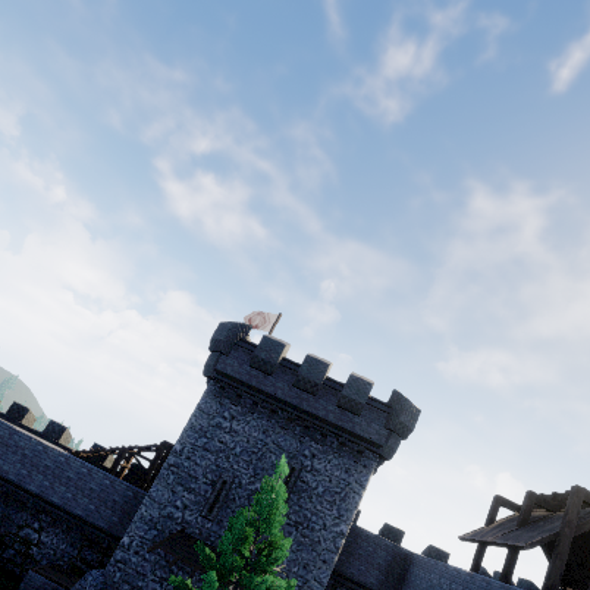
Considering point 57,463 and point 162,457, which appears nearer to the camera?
point 57,463

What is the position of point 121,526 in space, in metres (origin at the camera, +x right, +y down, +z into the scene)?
(-9.55, 13.01, 24.61)

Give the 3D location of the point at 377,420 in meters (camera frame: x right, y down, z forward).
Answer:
(4.32, 6.80, 23.41)

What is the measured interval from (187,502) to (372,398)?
10733mm

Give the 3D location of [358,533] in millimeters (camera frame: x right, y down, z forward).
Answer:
(3449, 13101, 23482)

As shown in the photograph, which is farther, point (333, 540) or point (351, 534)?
point (351, 534)

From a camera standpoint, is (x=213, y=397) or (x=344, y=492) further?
(x=213, y=397)

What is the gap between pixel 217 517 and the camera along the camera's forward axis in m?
21.9

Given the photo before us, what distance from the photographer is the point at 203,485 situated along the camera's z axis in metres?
22.6

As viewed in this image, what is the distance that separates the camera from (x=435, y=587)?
55.9 ft

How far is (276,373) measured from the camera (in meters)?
24.7

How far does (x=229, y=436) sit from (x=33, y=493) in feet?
39.5

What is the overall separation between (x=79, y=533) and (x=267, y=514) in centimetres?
1609

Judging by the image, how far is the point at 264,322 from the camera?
3308cm

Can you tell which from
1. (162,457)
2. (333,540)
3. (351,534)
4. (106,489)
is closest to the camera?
(333,540)

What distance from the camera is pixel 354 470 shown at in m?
22.7

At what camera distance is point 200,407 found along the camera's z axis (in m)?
24.5

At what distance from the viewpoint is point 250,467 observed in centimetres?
2297

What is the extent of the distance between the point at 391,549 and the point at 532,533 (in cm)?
1195

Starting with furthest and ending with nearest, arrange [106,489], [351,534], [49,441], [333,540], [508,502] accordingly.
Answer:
1. [49,441]
2. [106,489]
3. [351,534]
4. [333,540]
5. [508,502]

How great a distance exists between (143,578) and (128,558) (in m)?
1.20

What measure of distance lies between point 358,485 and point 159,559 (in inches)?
405

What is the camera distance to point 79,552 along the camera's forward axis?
24512mm
